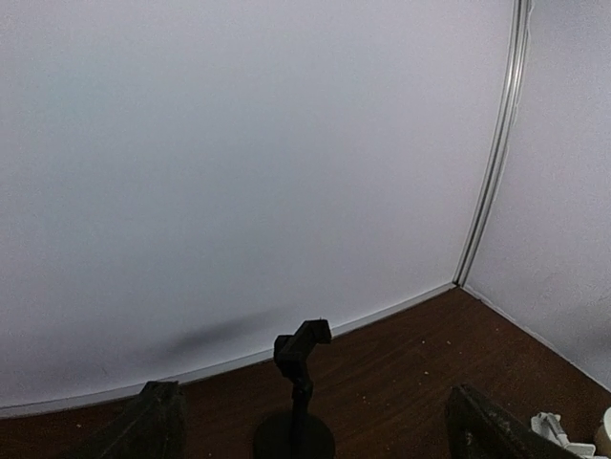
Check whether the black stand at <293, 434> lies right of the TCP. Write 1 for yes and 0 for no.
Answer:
0
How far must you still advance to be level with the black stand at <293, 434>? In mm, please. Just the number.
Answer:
161
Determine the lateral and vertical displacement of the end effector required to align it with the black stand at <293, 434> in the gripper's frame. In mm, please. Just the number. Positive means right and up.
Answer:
(-29, -288)
